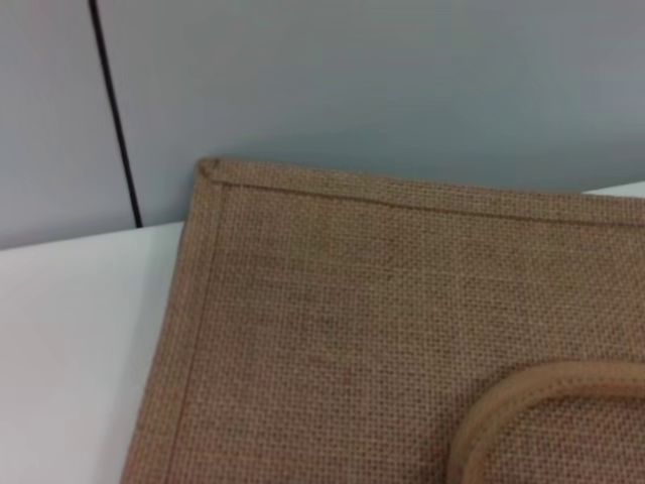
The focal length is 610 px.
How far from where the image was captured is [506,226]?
26.7cm

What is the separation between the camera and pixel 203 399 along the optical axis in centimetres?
22.3

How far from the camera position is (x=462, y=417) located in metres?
0.225

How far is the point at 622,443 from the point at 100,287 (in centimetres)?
21.0

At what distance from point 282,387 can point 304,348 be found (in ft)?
0.057

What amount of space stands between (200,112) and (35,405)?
4.97 inches

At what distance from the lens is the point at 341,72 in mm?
241

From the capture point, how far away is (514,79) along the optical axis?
0.257 meters

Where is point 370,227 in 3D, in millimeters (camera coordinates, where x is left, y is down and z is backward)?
(-23, -7, -261)

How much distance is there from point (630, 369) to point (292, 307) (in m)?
0.130

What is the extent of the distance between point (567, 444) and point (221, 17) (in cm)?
19.5

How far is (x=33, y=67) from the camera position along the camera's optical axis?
21.6cm

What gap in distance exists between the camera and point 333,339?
9.32 inches

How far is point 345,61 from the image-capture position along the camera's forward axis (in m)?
0.238

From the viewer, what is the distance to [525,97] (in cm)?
26.5

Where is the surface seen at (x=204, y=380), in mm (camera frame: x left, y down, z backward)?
(41, 50, -226)

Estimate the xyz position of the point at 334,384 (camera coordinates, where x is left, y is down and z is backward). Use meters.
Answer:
(-0.007, 0.052, -0.228)
